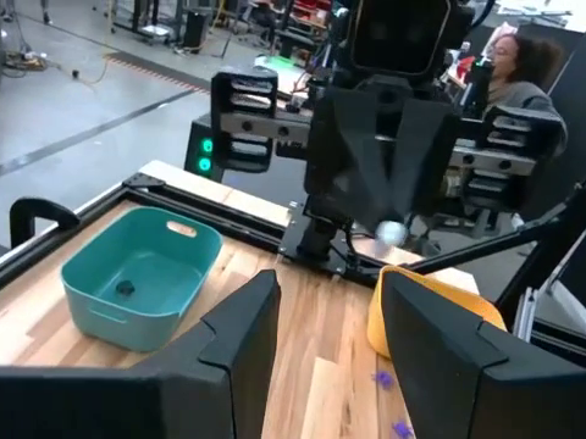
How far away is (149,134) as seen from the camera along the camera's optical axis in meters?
3.237

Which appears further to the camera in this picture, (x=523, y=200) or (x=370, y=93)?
(x=523, y=200)

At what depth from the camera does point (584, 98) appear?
3.077 m

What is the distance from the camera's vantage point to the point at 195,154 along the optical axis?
2348 millimetres

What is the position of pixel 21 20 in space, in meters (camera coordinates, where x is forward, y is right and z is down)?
(4.825, -3.299, -2.425)

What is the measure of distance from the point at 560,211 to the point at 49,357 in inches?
28.56

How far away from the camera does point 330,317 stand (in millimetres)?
631

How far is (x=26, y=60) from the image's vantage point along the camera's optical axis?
3670mm

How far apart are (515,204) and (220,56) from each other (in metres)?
6.371

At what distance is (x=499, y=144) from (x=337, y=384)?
403 millimetres

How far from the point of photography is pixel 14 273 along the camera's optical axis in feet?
1.698

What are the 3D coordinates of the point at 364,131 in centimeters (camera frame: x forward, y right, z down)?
(19.2, 3.5, -4.3)

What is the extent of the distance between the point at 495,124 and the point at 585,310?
9.760 ft

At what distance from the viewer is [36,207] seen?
1.944ft

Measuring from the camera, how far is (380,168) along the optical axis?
0.173m

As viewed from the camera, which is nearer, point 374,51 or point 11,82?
point 374,51

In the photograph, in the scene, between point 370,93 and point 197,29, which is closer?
point 370,93
